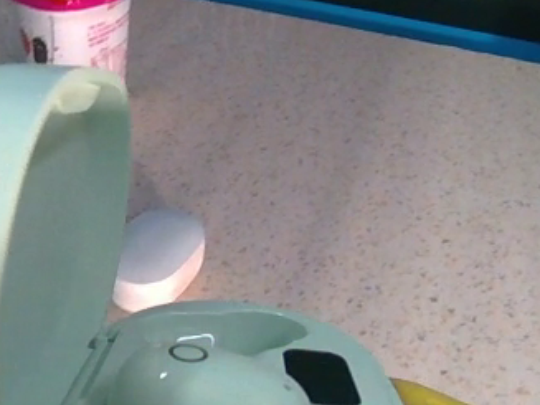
Let me know the depth of pixel (161,253). 30.8cm or so.
what is distance between pixel (415,129) and pixel (486,395) ~23.0cm
Could you work out the distance between pixel (61,12) and pixel (161,253)? Close to 16.7cm.
So how much further back is pixel (367,47) than pixel (273,207), then? by 20.0cm
Is pixel (486,395) less than 61cm out from the lens? Yes or no? yes
Say the depth of pixel (415,129). Close to 47.6cm.
